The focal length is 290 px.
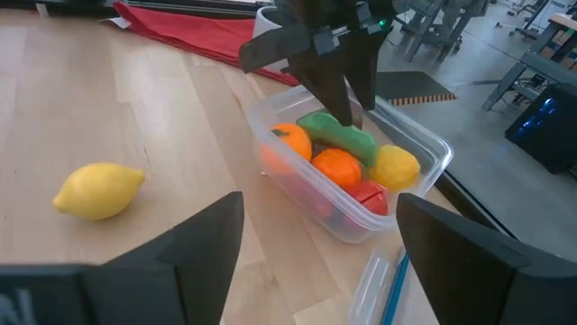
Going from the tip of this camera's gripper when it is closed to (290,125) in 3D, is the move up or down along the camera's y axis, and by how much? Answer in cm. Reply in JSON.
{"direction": "up", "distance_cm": 5.5}

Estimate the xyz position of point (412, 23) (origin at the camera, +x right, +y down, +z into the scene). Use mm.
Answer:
(1348, -1480, 3145)

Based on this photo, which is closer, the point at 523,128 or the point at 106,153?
the point at 106,153

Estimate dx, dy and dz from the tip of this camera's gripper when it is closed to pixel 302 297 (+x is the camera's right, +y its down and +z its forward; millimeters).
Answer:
(1, 91, 123)

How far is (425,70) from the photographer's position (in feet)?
9.661

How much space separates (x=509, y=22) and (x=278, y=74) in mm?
5919

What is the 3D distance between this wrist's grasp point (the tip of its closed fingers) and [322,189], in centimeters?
13.2

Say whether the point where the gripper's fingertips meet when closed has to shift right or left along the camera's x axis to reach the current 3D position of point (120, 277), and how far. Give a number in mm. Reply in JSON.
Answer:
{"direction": "left", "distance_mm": 34}

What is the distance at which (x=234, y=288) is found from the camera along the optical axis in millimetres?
225

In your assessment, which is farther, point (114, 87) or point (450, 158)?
point (114, 87)

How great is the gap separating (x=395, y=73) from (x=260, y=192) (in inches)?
109.99

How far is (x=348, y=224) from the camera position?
0.828 ft

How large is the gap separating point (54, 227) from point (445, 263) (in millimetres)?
269

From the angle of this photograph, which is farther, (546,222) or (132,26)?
(546,222)

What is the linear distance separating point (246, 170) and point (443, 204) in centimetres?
23.7

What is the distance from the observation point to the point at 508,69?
358.3cm

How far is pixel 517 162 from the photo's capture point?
2125 millimetres

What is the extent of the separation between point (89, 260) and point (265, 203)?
5.86 inches

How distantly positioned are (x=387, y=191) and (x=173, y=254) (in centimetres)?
25.5

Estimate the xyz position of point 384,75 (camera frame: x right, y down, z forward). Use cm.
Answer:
(88.1, -77.1, 266.1)

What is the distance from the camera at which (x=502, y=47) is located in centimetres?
413.1

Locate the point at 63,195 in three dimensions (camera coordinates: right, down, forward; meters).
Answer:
(-0.165, 0.026, 0.214)

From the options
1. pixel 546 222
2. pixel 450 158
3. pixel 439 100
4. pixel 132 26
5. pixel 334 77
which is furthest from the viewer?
pixel 439 100

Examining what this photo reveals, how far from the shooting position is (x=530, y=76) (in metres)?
2.490

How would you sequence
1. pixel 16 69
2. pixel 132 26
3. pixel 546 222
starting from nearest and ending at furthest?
pixel 16 69 < pixel 132 26 < pixel 546 222

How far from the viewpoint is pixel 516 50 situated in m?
4.184

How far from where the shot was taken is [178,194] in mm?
273
